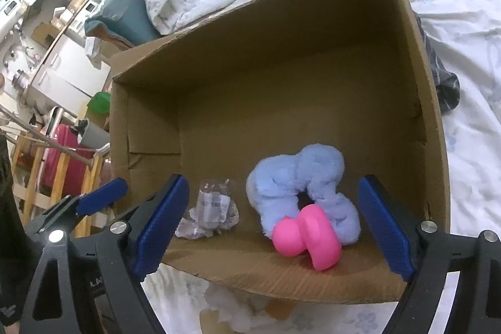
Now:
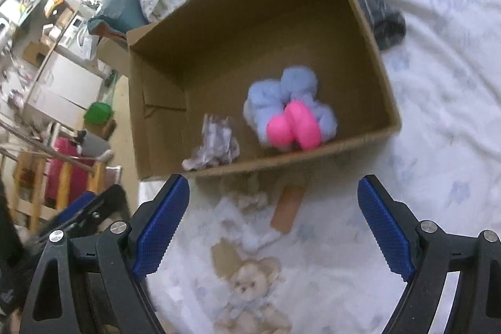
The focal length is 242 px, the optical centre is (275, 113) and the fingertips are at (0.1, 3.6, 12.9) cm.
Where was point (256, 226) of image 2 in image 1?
[249, 306]
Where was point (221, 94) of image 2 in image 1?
[222, 147]
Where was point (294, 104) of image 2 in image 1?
[311, 210]
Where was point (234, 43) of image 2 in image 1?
[243, 84]
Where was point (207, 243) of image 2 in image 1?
[196, 305]
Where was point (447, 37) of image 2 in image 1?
out of view
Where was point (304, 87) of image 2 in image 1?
[326, 178]
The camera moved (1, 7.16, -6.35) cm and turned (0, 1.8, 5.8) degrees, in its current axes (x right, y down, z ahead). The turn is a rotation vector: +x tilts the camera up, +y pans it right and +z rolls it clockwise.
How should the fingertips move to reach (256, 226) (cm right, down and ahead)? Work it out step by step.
Same point in image 1: (249, 306)
Lens distortion: too large to triangulate
Depth by eye ≈ 25.5 cm
Right of the camera ≈ -2.2 cm
Down from the camera ≈ 13.0 cm
Offset = (right, down, depth) - fingertips = (-2.2, 13.0, 25.5) - (0.1, 3.6, 12.9) = (-2.3, 9.4, 12.6) cm
Between the fingers? no
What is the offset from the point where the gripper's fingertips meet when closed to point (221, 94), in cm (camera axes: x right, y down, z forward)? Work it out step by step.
Same point in image 1: (222, 147)
Lens distortion: small
Without the rotation = (222, 147) rotated by (0, -1.8, -5.8) degrees = (218, 153)
Shift in y = 153 - 94 = 59 px
Pixels from centre = 153 - 113 = 40 px
Depth = (focal length * move down - pixels from centre * move ahead) / shift = (242 * 7.16 - 40 * (-6.35)) / 59 = (1732.72 - (-254)) / 59 = 1986.72 / 59 = 33.7 cm
Right of the camera = (x - centre x) * depth / focal length = (221 - 275) * 33.7 / 242 = -7.5 cm
Down from the camera = (y - centre y) * depth / focal length = (94 - 113) * 33.7 / 242 = -2.6 cm
Offset = (right, down, depth) - fingertips = (-7.5, -2.6, 33.7) - (0.1, 3.6, 12.9) = (-7.6, -6.2, 20.8) cm
Between the fingers? no
